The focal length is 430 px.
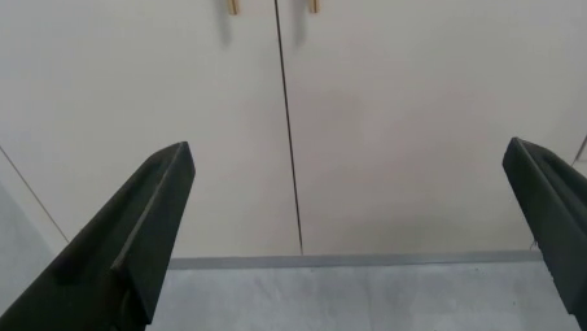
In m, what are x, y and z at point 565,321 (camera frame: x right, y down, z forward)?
(0.489, 0.279, 0.716)

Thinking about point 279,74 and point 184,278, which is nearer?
point 279,74

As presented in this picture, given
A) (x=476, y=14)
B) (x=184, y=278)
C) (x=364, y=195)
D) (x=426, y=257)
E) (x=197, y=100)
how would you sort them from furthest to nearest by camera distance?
1. (x=184, y=278)
2. (x=426, y=257)
3. (x=364, y=195)
4. (x=197, y=100)
5. (x=476, y=14)

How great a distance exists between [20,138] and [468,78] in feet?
1.865

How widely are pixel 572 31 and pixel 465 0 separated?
0.131 meters

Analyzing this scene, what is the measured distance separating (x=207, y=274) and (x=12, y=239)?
1.087ft

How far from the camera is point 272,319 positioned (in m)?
0.757

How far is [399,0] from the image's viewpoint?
1.389ft

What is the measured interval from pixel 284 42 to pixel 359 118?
5.34 inches

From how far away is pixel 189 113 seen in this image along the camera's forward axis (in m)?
0.526

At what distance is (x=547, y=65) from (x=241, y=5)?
351mm

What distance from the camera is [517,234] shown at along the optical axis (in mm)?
676

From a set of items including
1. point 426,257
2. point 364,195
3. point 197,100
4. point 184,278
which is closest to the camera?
point 197,100

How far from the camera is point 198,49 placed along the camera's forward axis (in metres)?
0.469

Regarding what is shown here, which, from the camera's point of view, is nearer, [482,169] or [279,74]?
[279,74]

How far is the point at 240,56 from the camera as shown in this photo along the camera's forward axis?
1.548 ft

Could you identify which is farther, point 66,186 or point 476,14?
point 66,186

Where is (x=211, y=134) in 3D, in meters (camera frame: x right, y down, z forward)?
(-0.103, -0.040, 0.546)

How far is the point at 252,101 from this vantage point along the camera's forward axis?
0.512m

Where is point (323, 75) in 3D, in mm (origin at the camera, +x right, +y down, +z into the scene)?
(35, -103, 485)

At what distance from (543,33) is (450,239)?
36.2cm

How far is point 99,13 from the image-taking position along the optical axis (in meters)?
0.446

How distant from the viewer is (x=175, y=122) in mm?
536
